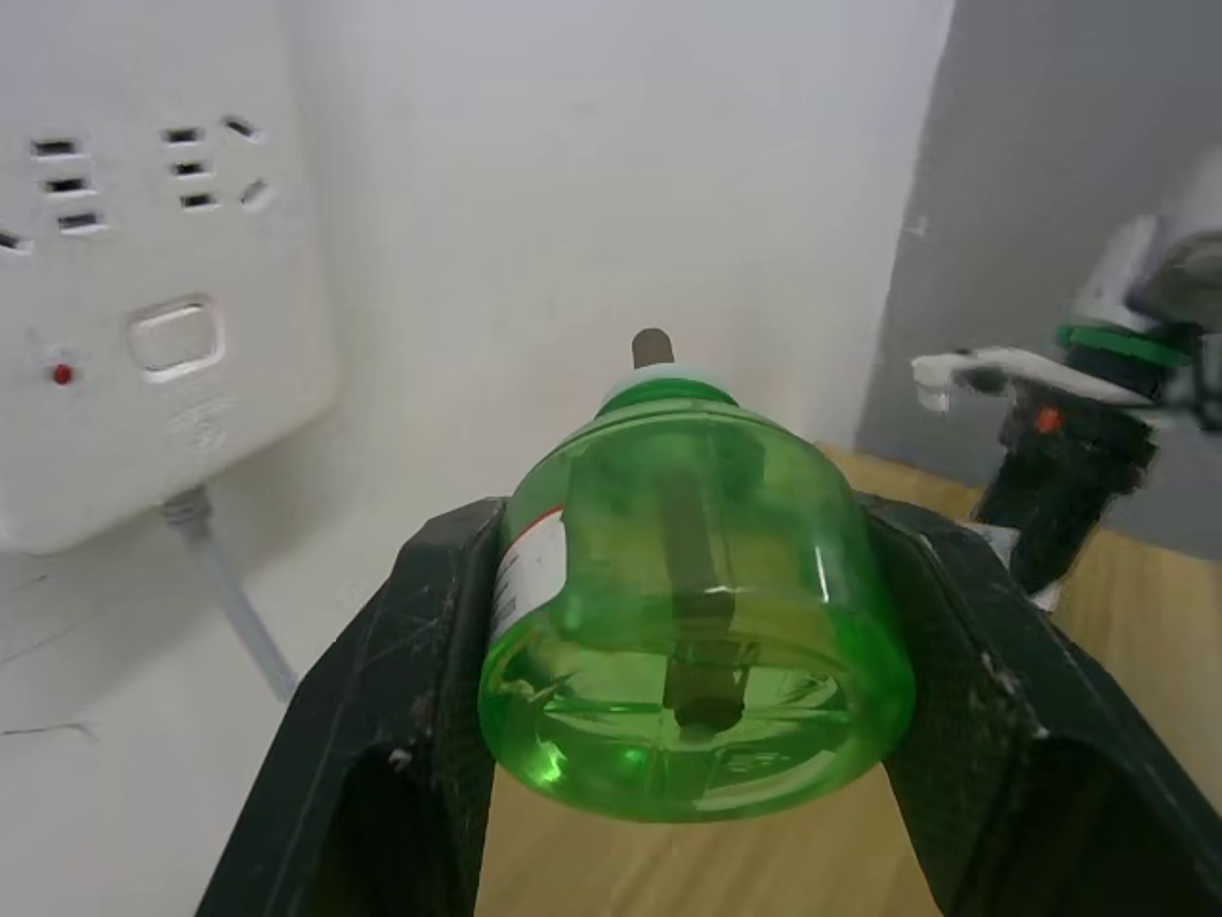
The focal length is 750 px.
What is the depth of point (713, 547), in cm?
7.0
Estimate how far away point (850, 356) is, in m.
0.670
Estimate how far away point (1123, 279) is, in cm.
30.0
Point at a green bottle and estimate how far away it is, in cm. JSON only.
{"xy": [697, 663], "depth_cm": 7.0}
